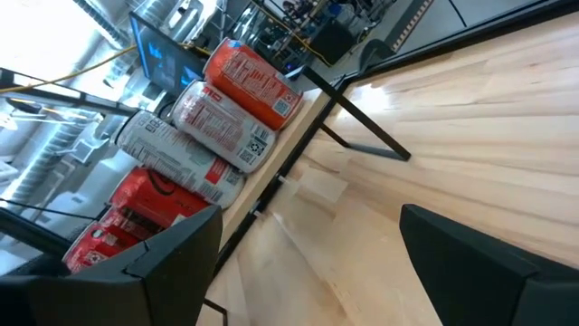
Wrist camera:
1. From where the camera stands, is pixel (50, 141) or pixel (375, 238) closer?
pixel (375, 238)
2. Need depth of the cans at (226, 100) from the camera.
35.2 centimetres
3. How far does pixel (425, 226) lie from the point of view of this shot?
9.0 centimetres
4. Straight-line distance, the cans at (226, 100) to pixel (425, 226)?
30.2 centimetres
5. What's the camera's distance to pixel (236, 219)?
34.5 centimetres
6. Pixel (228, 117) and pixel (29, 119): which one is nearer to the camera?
pixel (228, 117)
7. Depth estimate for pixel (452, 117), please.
35.4 centimetres
